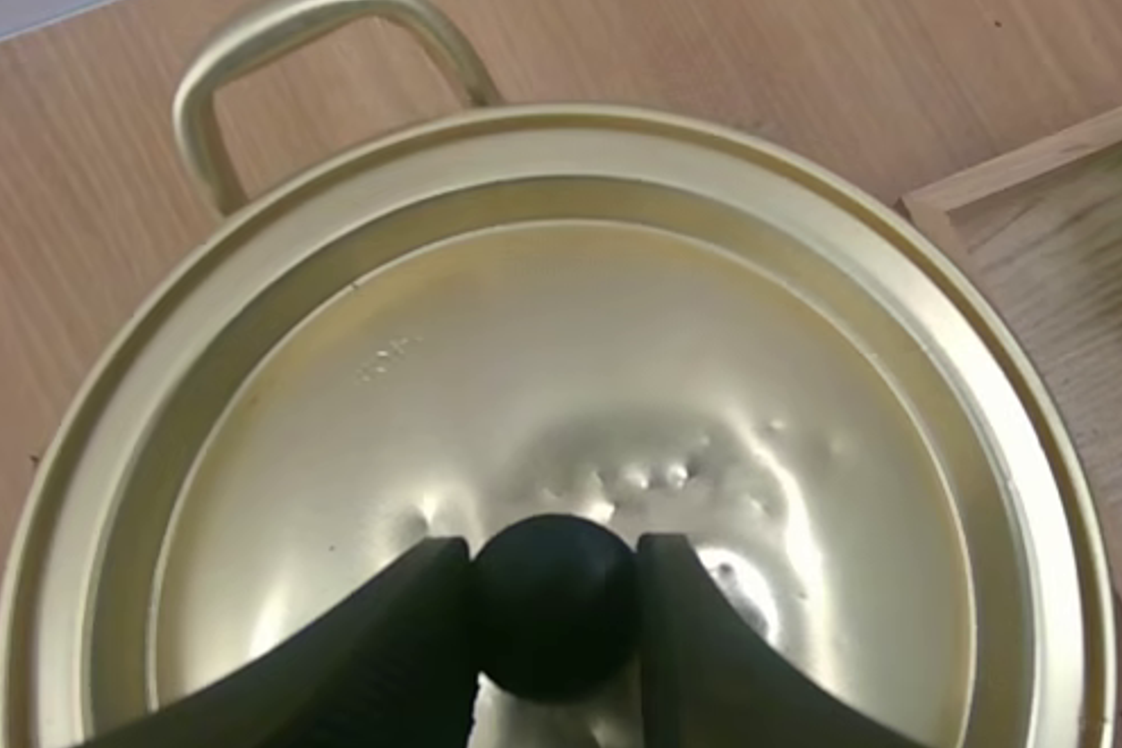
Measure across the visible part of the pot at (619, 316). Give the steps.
Actual span ≈ 16.2 cm
Opposite edges: (99, 367), (1076, 459)
Apparent span = sqrt((1076 - 99)^2 + (459 - 367)^2) = 981 px
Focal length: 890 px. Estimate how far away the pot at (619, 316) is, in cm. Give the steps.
Depth = focal length * actual span / apparent span = 890 * 16.2 / 981 = 14.7 cm
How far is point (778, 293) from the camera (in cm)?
15.4
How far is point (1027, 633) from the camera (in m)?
0.140
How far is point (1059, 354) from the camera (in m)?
0.220
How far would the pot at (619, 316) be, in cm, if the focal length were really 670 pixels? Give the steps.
Depth = focal length * actual span / apparent span = 670 * 16.2 / 981 = 11.1 cm
